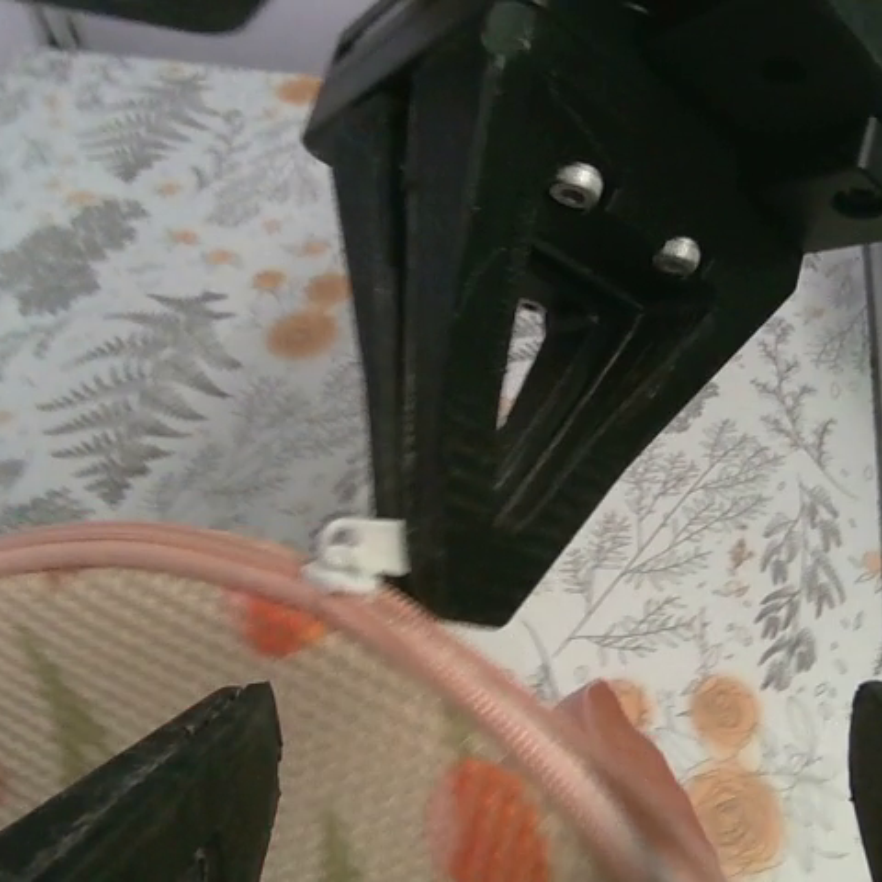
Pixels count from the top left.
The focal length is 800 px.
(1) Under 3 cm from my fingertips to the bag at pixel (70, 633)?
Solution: No.
